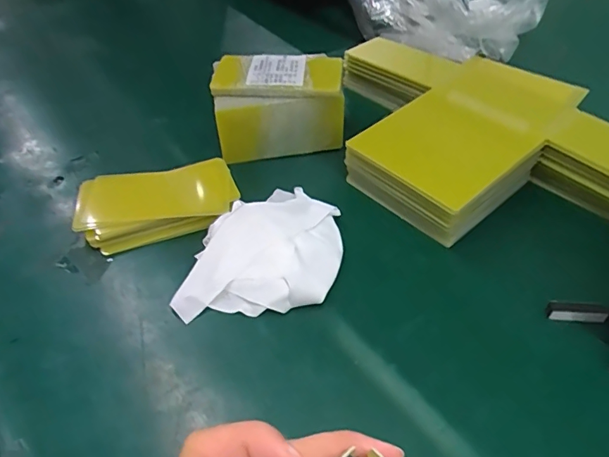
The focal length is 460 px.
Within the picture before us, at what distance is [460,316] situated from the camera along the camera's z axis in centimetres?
37.5

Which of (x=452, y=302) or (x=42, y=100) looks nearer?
(x=452, y=302)

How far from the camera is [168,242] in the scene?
17.04 inches

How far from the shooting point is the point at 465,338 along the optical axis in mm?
360

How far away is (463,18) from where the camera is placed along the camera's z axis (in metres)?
0.605

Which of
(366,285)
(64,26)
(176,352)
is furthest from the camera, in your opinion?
(64,26)

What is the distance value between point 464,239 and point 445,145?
0.319 ft

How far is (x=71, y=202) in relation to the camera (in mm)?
468

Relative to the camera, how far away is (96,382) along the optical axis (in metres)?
0.336

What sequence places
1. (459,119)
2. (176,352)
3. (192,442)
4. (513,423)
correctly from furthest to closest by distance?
(459,119)
(176,352)
(513,423)
(192,442)

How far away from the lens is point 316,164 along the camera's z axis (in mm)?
516

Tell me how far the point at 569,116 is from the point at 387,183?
21.8 cm

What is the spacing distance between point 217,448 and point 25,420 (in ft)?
0.760

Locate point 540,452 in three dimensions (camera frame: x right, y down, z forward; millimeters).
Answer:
(154, 147, 299)

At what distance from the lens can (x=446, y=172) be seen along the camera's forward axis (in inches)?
17.81

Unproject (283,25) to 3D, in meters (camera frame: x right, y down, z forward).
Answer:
(-0.043, -0.409, 0.924)

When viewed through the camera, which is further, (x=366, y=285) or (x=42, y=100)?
(x=42, y=100)

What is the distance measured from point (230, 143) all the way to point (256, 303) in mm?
200

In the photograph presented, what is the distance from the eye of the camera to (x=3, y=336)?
363mm

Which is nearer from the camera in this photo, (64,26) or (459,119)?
(459,119)

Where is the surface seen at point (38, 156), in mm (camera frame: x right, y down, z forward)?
(-300, -81, 517)

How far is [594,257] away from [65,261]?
47.6 centimetres

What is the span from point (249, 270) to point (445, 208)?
0.572 feet
